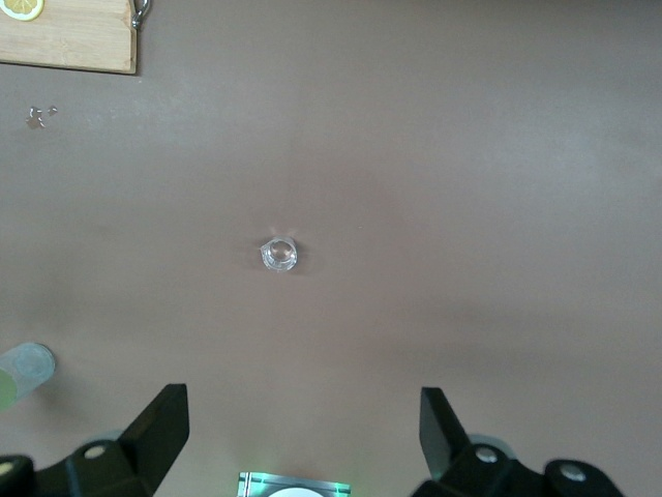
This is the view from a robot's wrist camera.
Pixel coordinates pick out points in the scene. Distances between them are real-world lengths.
[INFO] distance from pixel (407, 189) to pixel (145, 271): 16.9 inches.
[INFO] distance camera to pixel (92, 167): 23.8 inches.
[INFO] pixel (163, 467) depth: 5.0 inches.
[INFO] camera-to-pixel (407, 189) distance: 24.2 inches.
